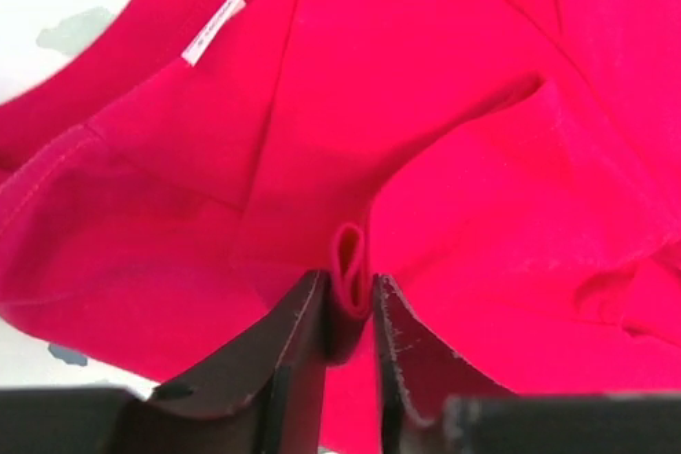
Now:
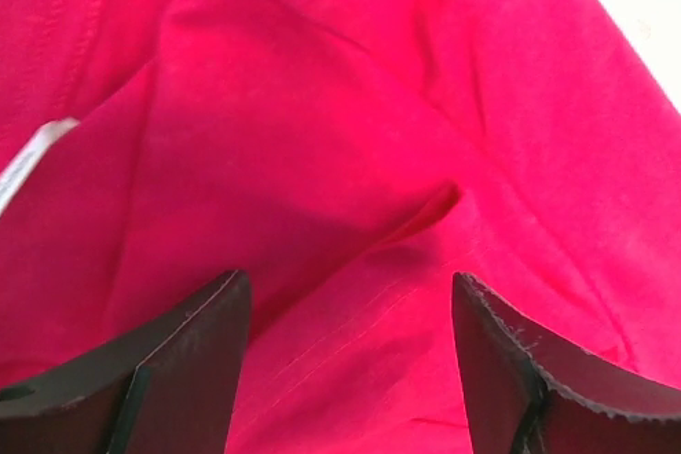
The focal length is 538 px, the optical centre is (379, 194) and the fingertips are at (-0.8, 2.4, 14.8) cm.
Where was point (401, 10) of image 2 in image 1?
out of view
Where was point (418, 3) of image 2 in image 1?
out of view
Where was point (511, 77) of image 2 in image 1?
out of view
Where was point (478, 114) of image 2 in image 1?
[556, 19]
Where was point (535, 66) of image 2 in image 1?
out of view
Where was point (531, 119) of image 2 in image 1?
[604, 26]
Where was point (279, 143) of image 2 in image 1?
[395, 31]
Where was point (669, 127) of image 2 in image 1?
out of view
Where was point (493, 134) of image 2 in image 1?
[569, 37]
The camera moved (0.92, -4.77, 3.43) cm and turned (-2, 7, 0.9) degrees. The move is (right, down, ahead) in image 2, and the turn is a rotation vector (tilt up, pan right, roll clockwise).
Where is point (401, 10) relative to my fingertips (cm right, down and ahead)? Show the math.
Match in image 1: out of view, so can't triangulate
Estimated depth ≈ 14.5 cm
Right of the camera = (x − centre x) × depth ÷ focal length = (401 − 379) × 14.5 ÷ 538 = 0.6 cm
Down from the camera = (y − centre y) × depth ÷ focal length = (10 − 194) × 14.5 ÷ 538 = -5.0 cm
From the fingertips = (right, down, depth) − fingertips = (0.6, -5.0, 14.5) − (-0.8, 2.4, 14.8) = (1.4, -7.4, -0.3) cm
Would the fingertips close on that exact spot? no
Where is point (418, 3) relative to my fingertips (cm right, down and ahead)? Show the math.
Match in image 1: out of view, so can't triangulate
Estimated depth ≈ 14.5 cm
Right of the camera = (x − centre x) × depth ÷ focal length = (418 − 379) × 14.5 ÷ 538 = 1.1 cm
Down from the camera = (y − centre y) × depth ÷ focal length = (3 − 194) × 14.5 ÷ 538 = -5.1 cm
From the fingertips = (right, down, depth) − fingertips = (1.1, -5.1, 14.5) − (-0.8, 2.4, 14.8) = (1.9, -7.5, -0.3) cm
Would the fingertips close on that exact spot? no
